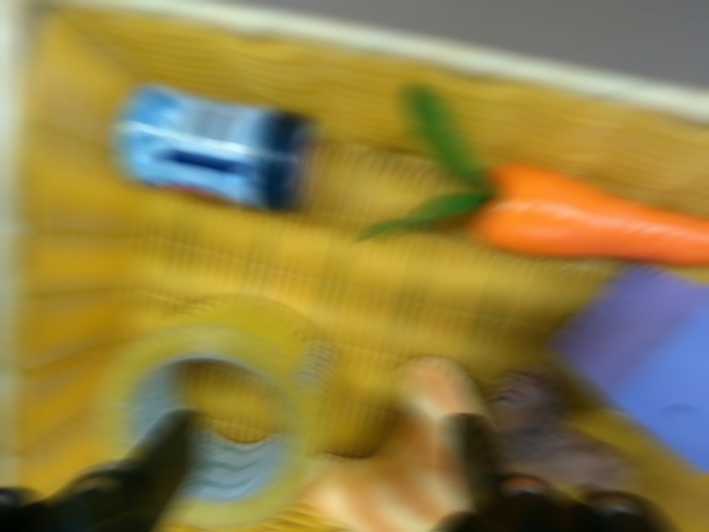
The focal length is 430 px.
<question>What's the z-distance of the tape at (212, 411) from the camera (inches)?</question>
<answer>about 10.3 inches</answer>
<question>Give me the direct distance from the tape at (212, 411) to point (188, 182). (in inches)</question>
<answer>about 5.7 inches</answer>
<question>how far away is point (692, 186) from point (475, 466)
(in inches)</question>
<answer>about 6.7 inches</answer>
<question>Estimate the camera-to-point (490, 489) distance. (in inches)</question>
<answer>about 4.2 inches</answer>
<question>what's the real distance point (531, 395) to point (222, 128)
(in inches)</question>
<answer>about 7.6 inches</answer>
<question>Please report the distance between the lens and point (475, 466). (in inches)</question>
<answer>about 4.6 inches</answer>
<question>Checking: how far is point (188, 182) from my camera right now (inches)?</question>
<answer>about 7.5 inches</answer>
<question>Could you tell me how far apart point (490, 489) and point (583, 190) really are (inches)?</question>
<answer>about 5.8 inches</answer>
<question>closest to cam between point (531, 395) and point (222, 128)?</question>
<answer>point (222, 128)</answer>
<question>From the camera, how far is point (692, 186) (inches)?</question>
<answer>about 7.6 inches</answer>
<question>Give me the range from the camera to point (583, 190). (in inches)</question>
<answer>about 7.8 inches</answer>
